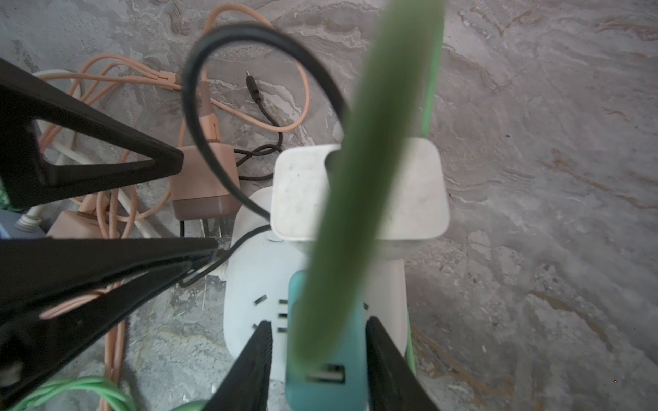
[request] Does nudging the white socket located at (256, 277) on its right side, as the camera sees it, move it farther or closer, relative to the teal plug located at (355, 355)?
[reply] farther
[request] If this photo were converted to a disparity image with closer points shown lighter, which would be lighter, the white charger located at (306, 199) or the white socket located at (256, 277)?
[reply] the white charger
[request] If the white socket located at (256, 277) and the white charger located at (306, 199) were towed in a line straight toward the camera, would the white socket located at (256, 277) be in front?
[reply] no
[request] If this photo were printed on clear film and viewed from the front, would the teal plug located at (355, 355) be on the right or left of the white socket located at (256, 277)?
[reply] right
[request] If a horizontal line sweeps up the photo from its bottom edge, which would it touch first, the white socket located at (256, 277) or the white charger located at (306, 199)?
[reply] the white socket
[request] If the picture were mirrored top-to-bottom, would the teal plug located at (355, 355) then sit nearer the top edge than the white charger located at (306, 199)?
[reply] yes
